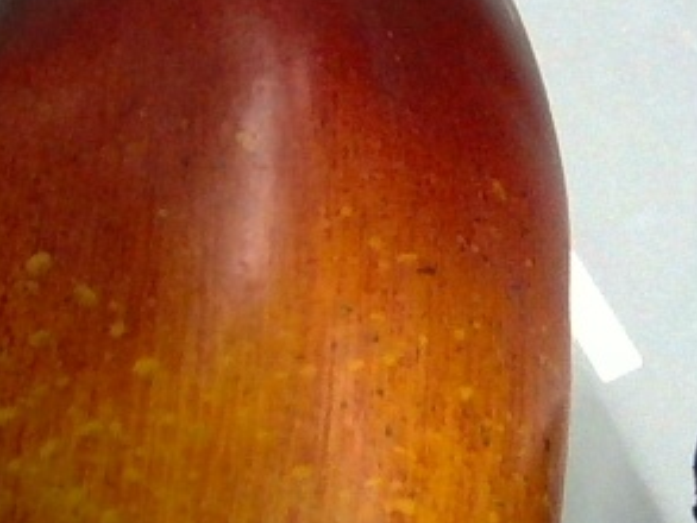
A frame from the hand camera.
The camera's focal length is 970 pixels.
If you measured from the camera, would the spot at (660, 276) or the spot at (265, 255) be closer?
The spot at (265, 255).
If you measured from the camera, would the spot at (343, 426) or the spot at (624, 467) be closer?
The spot at (343, 426).
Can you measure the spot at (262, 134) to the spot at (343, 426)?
0.02 metres.
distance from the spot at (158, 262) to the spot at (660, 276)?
0.09 metres.
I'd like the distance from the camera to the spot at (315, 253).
0.06 metres.
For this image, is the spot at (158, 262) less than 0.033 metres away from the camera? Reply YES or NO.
NO.
